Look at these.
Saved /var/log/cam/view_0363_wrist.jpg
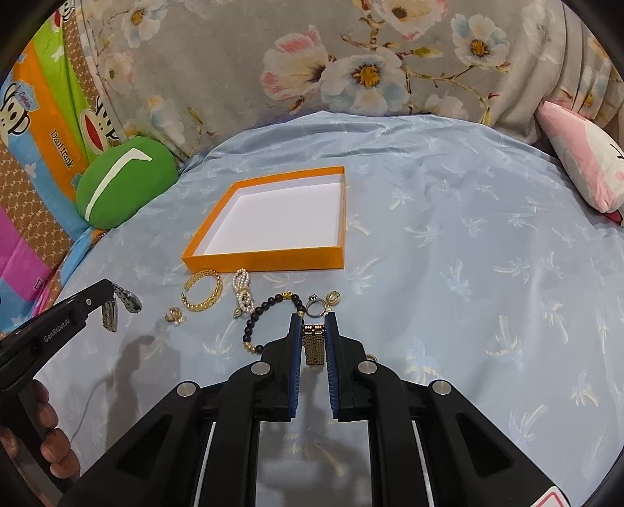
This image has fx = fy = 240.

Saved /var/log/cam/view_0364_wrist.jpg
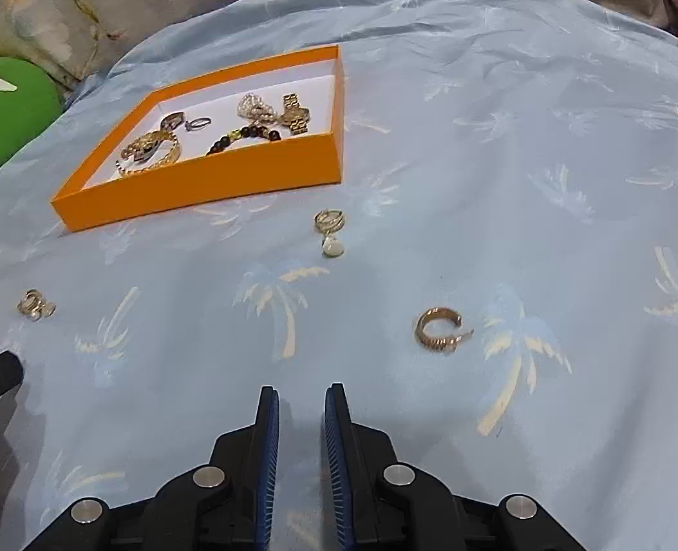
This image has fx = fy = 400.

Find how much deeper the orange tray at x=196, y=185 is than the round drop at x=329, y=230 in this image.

About 0.031 m

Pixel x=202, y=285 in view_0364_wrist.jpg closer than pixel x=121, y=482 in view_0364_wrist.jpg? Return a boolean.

False

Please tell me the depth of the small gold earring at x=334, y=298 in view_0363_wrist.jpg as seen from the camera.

About 0.232 m

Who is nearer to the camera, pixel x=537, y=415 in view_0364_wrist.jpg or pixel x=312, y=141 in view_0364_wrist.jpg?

Pixel x=537, y=415 in view_0364_wrist.jpg

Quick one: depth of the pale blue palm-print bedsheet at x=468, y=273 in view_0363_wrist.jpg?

About 0.219 m

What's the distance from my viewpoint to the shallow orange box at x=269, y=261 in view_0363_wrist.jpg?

About 0.265 m

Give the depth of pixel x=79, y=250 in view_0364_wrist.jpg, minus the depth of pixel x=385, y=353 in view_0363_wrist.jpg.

0.046 m

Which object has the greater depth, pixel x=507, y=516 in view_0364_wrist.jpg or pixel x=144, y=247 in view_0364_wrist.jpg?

Pixel x=144, y=247 in view_0364_wrist.jpg

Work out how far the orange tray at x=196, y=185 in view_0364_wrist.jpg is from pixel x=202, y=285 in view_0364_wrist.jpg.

About 0.075 m

